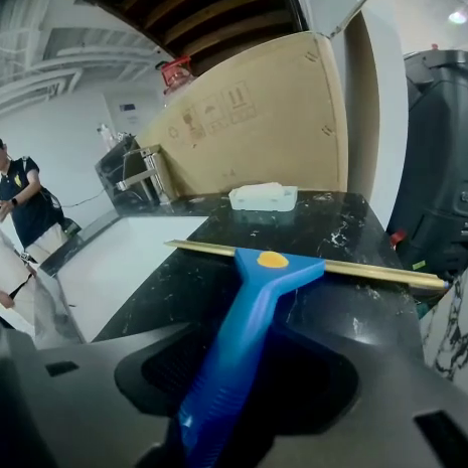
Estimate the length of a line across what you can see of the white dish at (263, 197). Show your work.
Actual size ≈ 12.7 cm
Edge pixels: (228, 195), (296, 197)
Apparent size = √((296 − 228)² + (197 − 195)²) = 68 px
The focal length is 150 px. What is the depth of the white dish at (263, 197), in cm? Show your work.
Depth = focal length × actual size ÷ apparent size = 150 × 12.7 ÷ 68 = 28.0 cm
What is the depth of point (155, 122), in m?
0.30
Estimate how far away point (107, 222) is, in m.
0.51
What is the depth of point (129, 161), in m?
0.46
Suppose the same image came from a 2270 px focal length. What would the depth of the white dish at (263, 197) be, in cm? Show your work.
Depth = focal length × actual size ÷ apparent size = 2270 × 12.7 ÷ 68 = 424.0 cm
